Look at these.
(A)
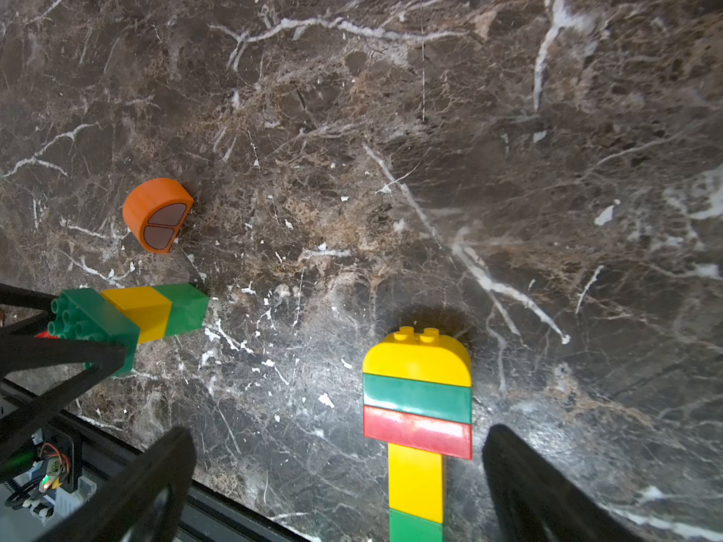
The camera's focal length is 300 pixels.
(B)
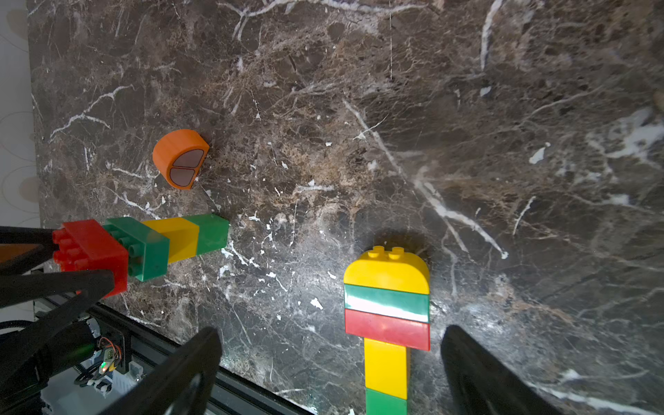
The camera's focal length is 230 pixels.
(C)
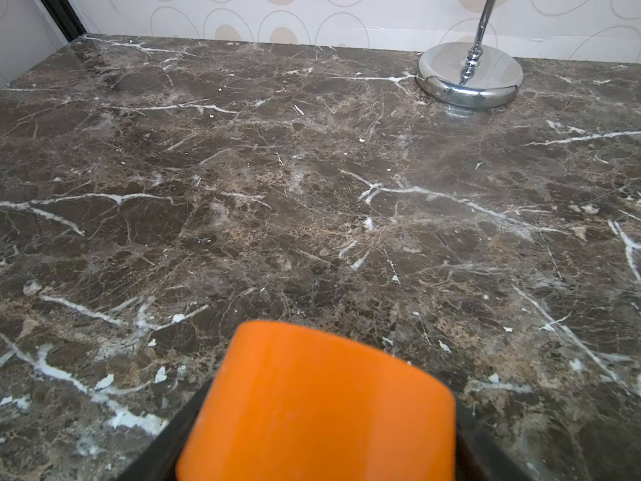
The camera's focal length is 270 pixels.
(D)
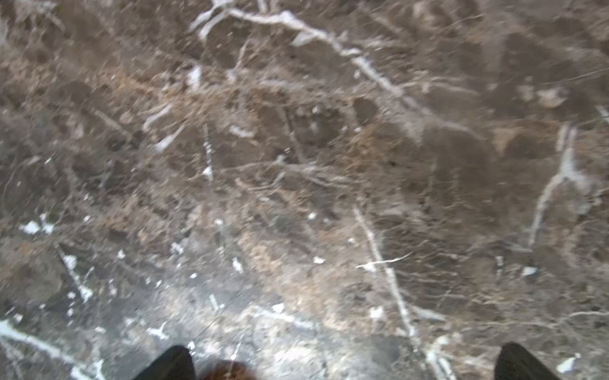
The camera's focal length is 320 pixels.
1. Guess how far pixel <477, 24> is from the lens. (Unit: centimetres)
18.0 centimetres
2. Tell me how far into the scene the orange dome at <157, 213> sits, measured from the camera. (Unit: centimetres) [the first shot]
26.0 centimetres
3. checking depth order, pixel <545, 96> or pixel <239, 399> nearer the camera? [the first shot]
Pixel <545, 96>
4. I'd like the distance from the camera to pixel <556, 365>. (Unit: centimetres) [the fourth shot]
17.0 centimetres
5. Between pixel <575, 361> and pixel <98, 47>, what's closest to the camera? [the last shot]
Pixel <575, 361>
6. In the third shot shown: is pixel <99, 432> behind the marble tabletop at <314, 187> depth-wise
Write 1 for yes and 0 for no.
0
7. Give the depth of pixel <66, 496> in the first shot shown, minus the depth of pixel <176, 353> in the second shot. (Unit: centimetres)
29.4 centimetres
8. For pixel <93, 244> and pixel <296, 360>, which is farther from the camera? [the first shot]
Pixel <93, 244>
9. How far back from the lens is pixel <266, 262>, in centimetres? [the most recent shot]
20.8 centimetres
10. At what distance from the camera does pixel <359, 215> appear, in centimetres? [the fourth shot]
19.5 centimetres
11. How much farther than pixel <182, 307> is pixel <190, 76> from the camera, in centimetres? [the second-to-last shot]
20.3 centimetres
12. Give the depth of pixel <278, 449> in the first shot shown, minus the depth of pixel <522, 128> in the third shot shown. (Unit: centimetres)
-8.2 centimetres
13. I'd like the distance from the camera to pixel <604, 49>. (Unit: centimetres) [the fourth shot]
16.4 centimetres
